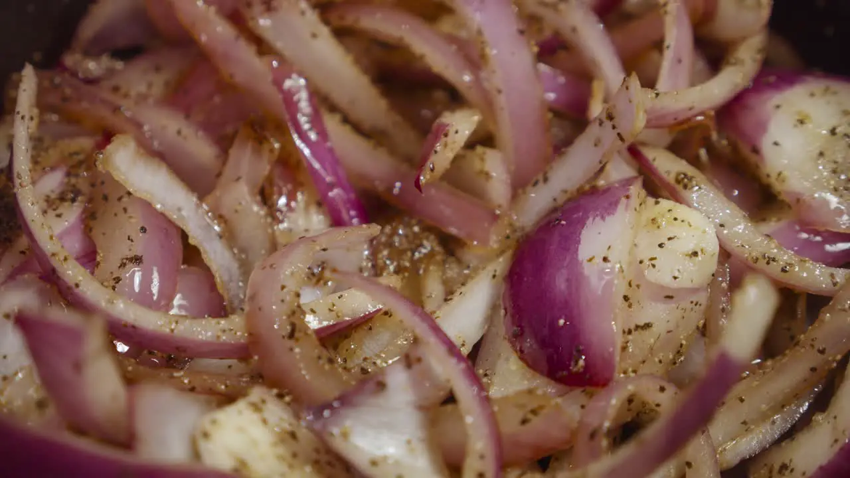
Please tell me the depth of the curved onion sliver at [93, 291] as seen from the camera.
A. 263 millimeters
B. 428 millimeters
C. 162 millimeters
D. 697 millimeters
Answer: C. 162 millimeters
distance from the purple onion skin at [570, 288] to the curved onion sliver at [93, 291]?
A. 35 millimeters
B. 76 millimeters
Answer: B. 76 millimeters
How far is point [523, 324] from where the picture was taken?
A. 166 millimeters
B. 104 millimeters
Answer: A. 166 millimeters
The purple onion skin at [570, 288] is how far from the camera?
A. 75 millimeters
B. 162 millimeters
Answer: B. 162 millimeters
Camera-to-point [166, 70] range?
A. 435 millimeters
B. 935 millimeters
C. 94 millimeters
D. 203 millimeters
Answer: D. 203 millimeters
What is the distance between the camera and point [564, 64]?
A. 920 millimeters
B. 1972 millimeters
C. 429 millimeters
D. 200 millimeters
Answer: D. 200 millimeters
